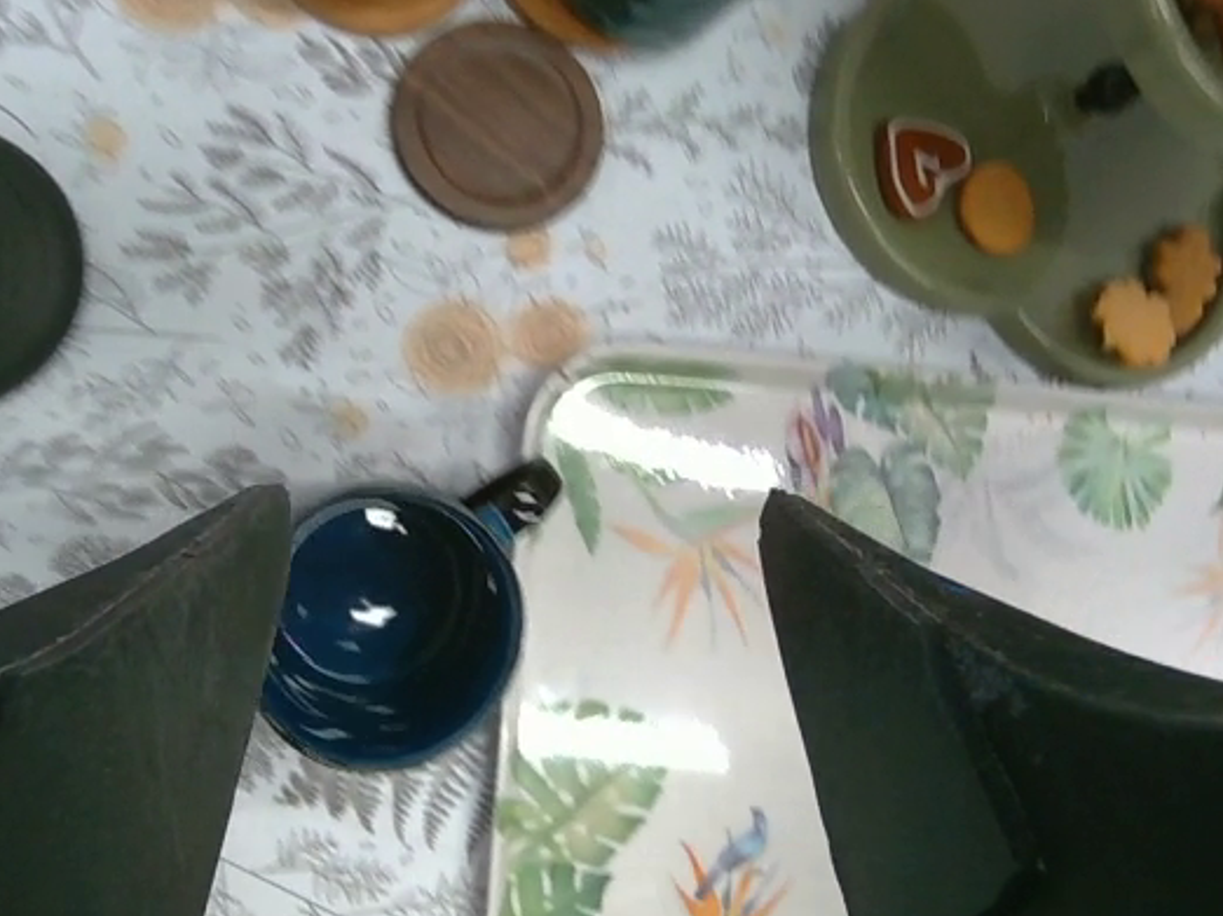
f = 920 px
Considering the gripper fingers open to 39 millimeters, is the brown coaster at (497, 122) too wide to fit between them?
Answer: Yes
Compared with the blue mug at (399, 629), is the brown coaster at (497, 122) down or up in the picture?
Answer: Up
